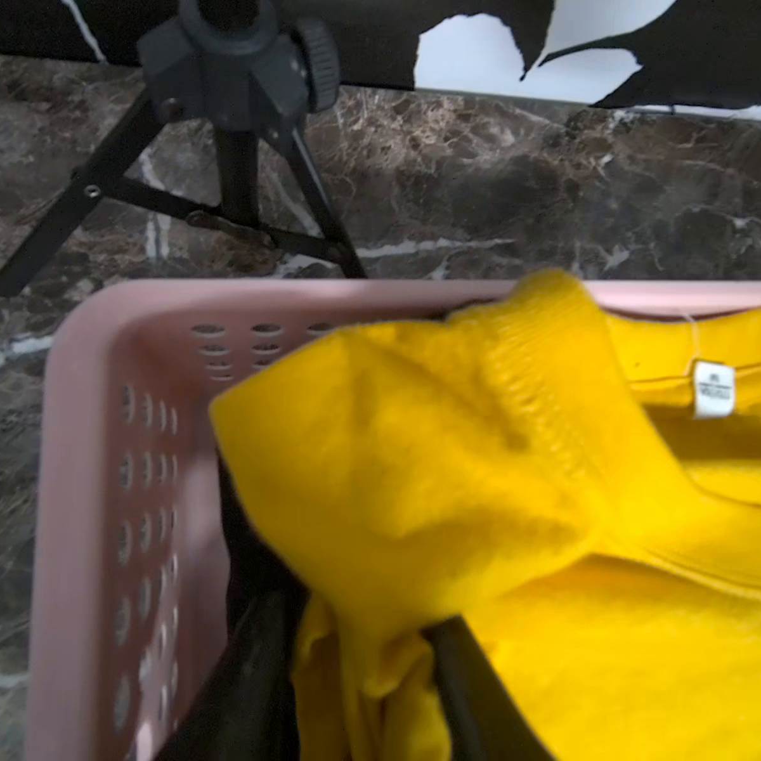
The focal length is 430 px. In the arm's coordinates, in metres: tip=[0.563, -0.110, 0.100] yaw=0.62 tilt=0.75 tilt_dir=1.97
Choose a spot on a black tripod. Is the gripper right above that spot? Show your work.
Black tripod: at (226, 165)
Spot straight below the gripper: (353, 612)
Gap right in the image ≈ -0.039 m
Gap up in the image ≈ 0.125 m
Image right, in the arm's axes = (cos(yaw), sin(yaw)) = (cos(0.62), sin(0.62)) = (0.814, 0.581)
Image up, in the arm's axes = (-sin(yaw), cos(yaw)) = (-0.581, 0.814)
Move = gap right · image right + gap up · image up = -0.039 · (0.814, 0.581) + 0.125 · (-0.581, 0.814) = (-0.104, 0.079) m
Goal = tip + move = (0.563, -0.110) + (-0.104, 0.079) = (0.459, -0.031) m
Length of the move = √((-0.104)² + 0.079²) = 0.131 m
Lined up (within 0.02 m)? 0.131 ≥ 0.02, so no
